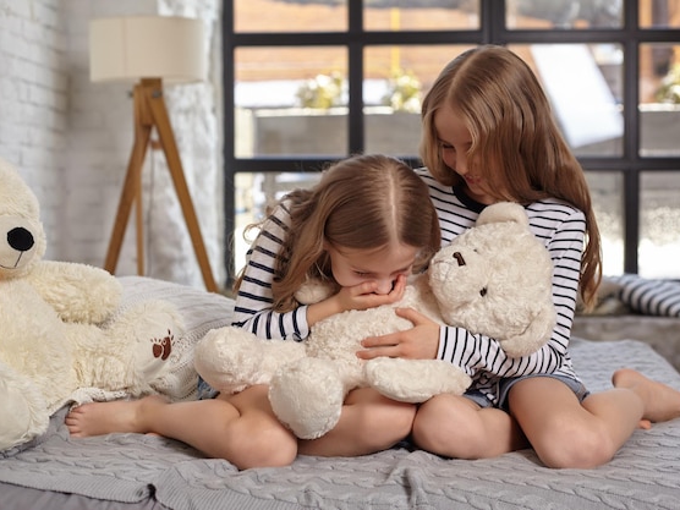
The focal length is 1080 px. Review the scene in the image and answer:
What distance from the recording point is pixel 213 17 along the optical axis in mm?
4717

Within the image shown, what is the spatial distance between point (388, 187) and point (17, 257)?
0.63 metres

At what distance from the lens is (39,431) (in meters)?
1.71

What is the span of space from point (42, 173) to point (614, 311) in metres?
2.13

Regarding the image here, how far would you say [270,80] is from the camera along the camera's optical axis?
484 cm

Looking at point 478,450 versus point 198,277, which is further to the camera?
point 198,277

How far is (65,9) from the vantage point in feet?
13.7

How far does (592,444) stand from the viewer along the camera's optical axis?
1707mm

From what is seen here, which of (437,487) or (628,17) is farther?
(628,17)

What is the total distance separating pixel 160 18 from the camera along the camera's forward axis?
3.66 metres

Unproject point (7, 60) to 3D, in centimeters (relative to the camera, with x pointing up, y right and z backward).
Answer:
(64, -110, -359)

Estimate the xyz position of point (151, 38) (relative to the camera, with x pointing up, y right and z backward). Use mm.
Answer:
(733, -639, -3655)

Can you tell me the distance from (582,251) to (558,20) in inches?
116

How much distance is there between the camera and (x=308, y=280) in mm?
1910

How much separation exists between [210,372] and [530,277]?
55cm

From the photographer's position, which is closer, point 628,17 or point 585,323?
point 585,323

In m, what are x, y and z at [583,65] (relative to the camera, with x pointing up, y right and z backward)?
(0.85, 1.09, -4.80)

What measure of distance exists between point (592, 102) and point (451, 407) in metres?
3.37

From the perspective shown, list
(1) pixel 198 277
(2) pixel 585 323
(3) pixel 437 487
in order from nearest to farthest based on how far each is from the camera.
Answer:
(3) pixel 437 487 < (2) pixel 585 323 < (1) pixel 198 277

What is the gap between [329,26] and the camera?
4805mm

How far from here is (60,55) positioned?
13.5ft

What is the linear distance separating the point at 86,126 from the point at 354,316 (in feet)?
8.94

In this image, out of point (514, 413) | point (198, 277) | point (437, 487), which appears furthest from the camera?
point (198, 277)
